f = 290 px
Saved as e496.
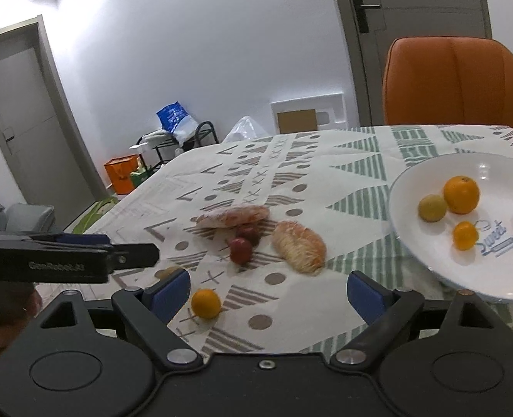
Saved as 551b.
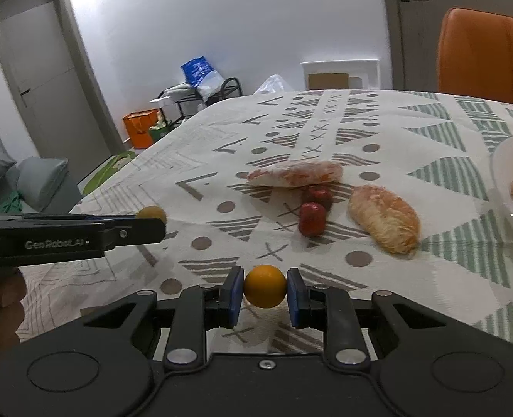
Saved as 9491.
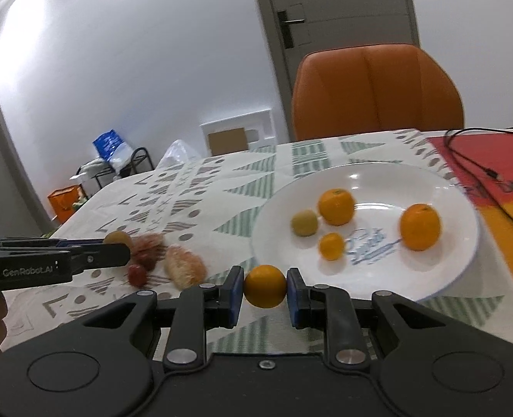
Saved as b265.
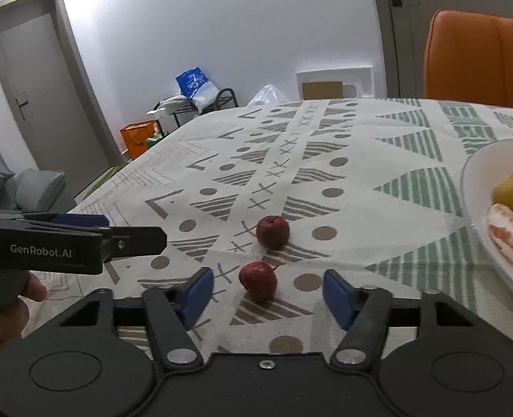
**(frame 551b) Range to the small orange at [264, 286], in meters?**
0.13 meters

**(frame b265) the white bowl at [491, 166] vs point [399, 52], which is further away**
point [399, 52]

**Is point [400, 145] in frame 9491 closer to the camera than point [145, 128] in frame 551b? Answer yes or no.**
yes

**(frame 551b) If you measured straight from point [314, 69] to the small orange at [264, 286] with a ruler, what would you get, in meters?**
1.68 meters

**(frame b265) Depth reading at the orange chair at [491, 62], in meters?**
0.43 meters

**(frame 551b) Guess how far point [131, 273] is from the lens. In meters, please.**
0.22 meters

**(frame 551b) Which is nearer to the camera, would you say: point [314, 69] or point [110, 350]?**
point [110, 350]

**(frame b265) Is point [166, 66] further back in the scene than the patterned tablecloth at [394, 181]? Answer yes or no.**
yes

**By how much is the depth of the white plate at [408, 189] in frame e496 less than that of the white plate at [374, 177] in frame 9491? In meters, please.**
0.05 meters

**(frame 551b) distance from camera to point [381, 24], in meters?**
1.21 meters

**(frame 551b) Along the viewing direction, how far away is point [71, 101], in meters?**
2.09 meters

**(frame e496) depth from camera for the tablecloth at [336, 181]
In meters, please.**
0.34 meters

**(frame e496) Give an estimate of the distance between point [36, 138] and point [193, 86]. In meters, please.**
1.57 meters

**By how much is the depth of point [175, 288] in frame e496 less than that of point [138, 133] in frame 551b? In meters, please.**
2.24 meters

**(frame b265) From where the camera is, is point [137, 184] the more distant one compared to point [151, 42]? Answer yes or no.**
no

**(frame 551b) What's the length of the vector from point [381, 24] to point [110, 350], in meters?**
1.69 meters

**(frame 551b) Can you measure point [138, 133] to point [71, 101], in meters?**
0.75 meters

